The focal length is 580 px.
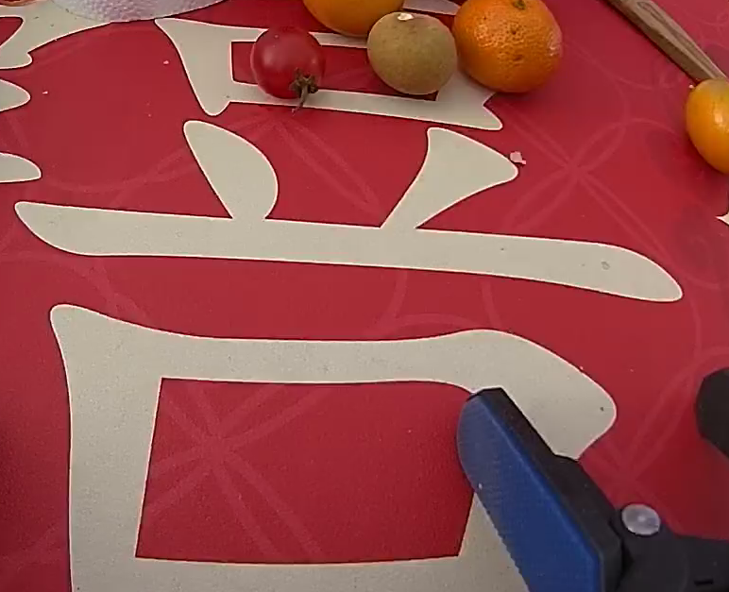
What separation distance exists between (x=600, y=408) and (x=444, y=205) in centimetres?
6.9

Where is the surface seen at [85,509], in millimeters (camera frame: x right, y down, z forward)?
(-52, 44, 101)

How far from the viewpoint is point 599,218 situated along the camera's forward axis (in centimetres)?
17.1

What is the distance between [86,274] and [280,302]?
47 millimetres

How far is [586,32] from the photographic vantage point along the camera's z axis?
234 millimetres

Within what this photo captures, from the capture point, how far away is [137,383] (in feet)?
0.38

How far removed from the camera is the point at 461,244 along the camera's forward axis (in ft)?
0.51

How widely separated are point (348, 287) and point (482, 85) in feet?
0.32

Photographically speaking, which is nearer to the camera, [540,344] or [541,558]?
[541,558]

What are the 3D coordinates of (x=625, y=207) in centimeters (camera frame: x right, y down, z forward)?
(8.8, -2.6, 17.7)

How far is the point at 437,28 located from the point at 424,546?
0.14 meters

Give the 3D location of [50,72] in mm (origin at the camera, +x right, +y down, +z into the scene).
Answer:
(-98, -71, 156)

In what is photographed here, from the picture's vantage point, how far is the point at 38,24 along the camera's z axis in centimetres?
16.6

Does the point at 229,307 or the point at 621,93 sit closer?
the point at 229,307

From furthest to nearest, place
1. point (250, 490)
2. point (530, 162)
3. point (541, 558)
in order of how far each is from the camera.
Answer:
1. point (530, 162)
2. point (250, 490)
3. point (541, 558)

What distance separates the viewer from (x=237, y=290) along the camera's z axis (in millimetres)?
133

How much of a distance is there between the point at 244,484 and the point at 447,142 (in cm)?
11.5

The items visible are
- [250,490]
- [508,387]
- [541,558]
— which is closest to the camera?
[541,558]

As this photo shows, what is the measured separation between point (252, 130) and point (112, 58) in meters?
0.06

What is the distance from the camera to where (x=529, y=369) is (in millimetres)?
139

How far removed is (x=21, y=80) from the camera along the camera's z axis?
0.15m

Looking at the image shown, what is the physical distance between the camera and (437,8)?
0.701 ft

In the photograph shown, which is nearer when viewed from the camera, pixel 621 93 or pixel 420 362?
pixel 420 362
